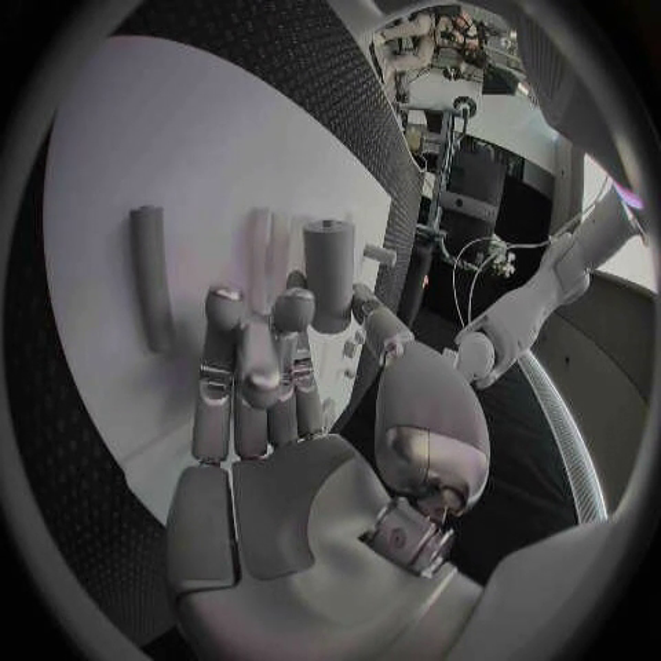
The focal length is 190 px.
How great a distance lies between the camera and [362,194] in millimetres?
208

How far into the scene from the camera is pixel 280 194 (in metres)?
0.11

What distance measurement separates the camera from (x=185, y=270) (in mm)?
77

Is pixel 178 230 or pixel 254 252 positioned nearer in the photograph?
pixel 178 230

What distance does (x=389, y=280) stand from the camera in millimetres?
449

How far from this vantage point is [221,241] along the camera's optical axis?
0.09 meters

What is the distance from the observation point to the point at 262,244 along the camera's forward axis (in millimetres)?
114

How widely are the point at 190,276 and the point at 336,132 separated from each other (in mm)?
161

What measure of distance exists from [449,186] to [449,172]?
73 mm

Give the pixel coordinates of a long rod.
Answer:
(148,273)

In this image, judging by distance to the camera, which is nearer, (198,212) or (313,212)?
(198,212)

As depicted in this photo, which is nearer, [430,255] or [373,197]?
[373,197]

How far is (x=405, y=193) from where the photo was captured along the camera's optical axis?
38.1 cm

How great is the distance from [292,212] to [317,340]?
123 mm

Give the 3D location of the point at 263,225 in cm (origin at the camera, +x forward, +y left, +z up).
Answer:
(11.0, 4.0, 5.5)

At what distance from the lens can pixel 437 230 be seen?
2.703 ft

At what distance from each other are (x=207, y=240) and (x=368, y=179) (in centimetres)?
21.3

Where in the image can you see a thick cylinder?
(329, 260)

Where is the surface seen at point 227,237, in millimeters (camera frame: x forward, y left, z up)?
(92, 56, 42)
